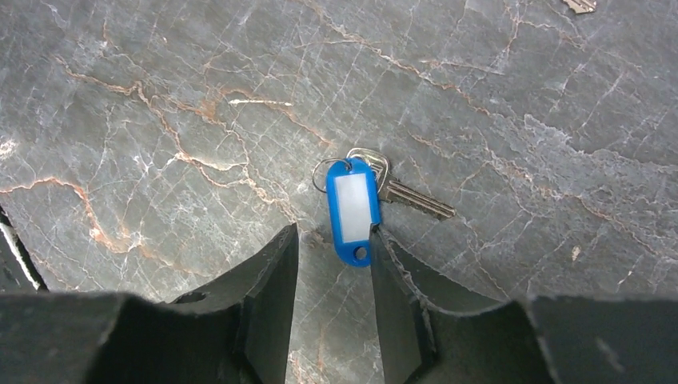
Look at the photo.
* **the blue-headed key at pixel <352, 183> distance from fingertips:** 0.02m
